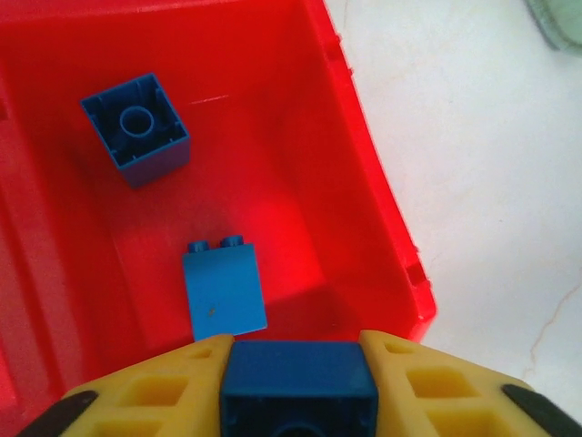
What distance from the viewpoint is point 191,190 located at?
0.612 ft

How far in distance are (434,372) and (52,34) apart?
0.474 ft

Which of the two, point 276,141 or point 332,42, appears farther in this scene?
point 276,141

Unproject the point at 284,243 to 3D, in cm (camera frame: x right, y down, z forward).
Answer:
(-0.4, 1.4, 19.7)

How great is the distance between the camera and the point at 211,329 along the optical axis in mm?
151

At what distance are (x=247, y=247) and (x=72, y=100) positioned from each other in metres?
0.095

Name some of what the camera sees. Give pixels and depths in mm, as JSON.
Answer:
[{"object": "dark blue brick", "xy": [296, 387], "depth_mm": 69}, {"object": "red bin", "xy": [383, 228], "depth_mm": 134}]

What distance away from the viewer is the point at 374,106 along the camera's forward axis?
0.746ft

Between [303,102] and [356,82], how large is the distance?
0.261ft

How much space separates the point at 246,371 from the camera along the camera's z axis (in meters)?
0.073

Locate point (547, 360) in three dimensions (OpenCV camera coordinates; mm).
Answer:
(176, 97, 242)

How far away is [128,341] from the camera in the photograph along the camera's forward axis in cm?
14.3

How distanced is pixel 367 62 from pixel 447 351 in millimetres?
190

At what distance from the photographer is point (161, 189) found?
0.182 m

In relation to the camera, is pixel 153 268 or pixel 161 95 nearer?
pixel 161 95

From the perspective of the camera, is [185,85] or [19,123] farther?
[185,85]

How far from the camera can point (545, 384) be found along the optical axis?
24.0cm

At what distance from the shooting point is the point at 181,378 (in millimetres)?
69
